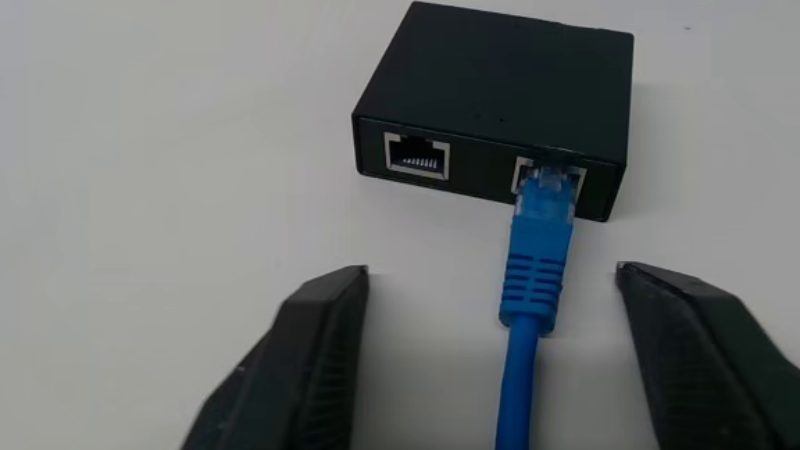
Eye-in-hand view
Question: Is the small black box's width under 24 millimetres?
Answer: no

